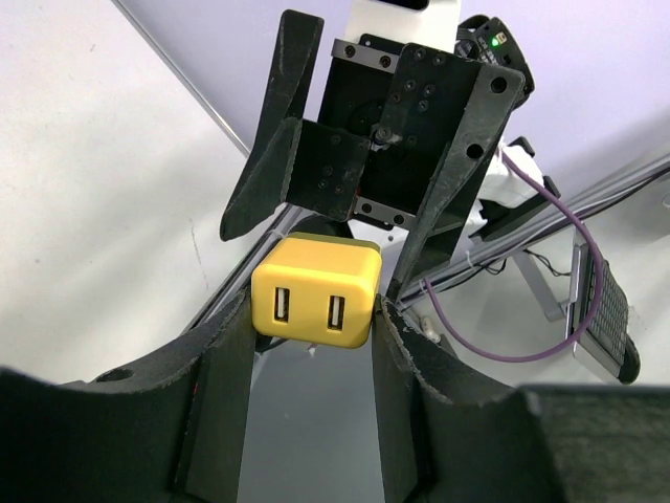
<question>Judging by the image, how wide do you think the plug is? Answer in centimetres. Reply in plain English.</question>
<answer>roughly 4.0 cm</answer>
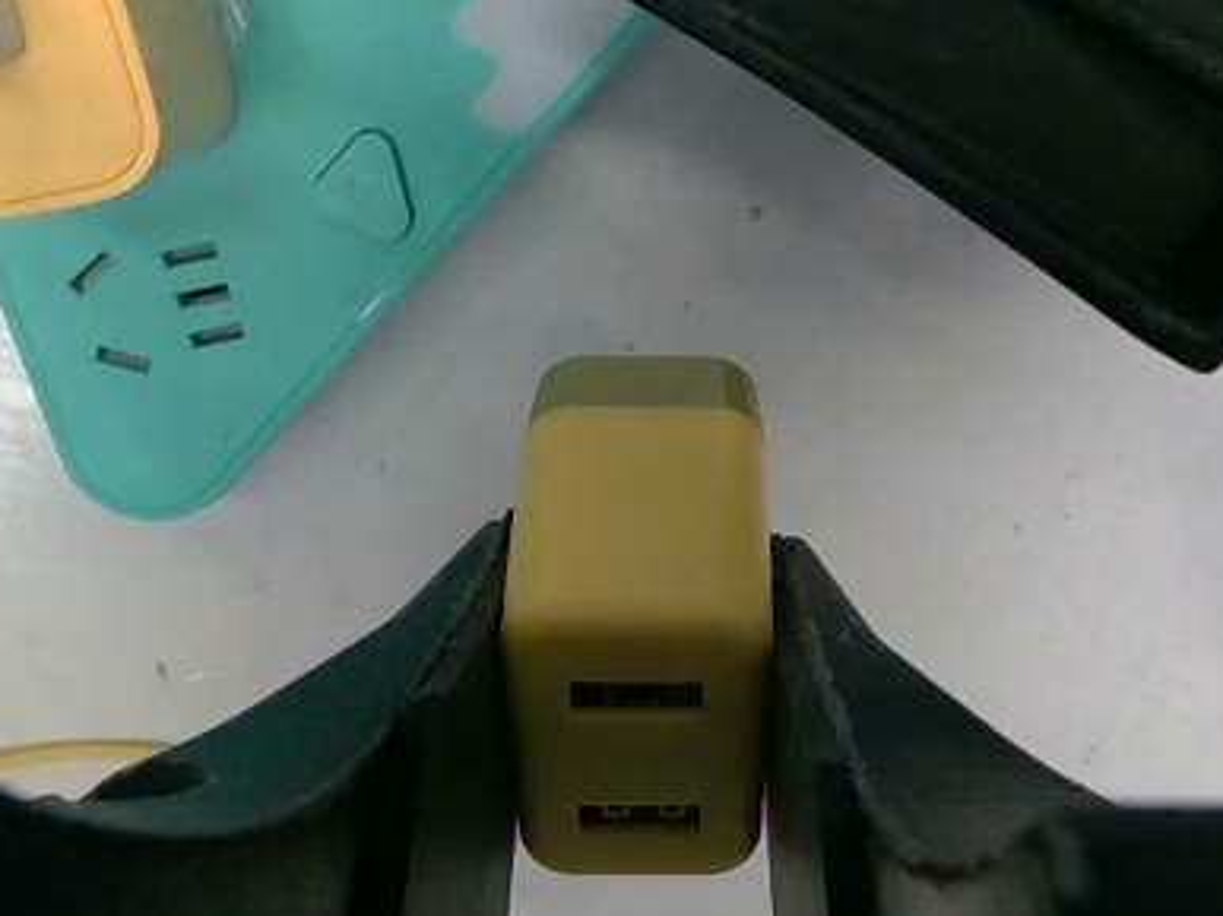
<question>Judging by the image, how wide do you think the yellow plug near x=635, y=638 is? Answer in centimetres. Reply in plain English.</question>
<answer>roughly 2.5 cm</answer>
